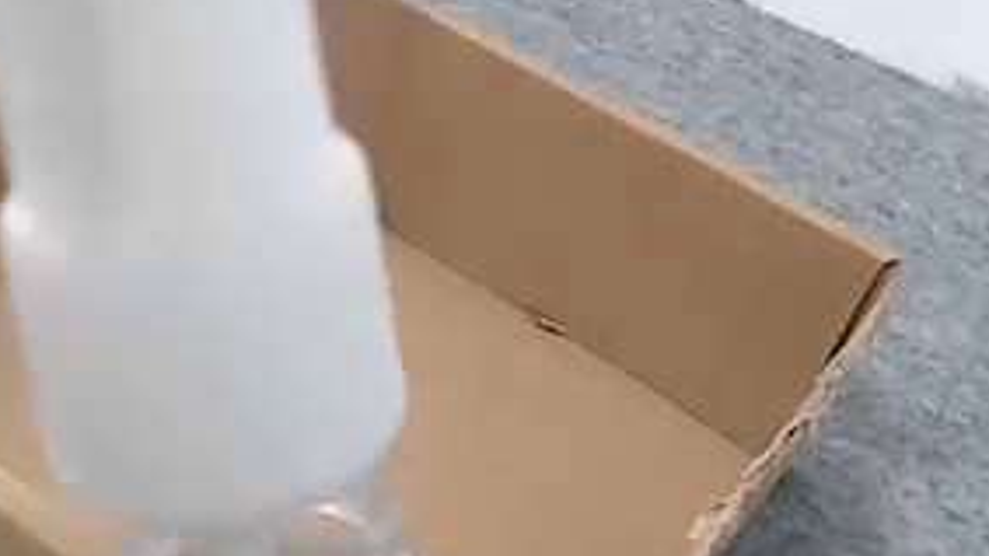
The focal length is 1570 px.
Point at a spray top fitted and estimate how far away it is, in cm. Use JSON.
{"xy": [186, 229], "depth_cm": 8.3}
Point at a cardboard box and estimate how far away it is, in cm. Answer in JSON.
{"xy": [630, 319], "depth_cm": 31.4}
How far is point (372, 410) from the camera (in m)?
0.09
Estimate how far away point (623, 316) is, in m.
0.31
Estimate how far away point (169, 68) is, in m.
0.08
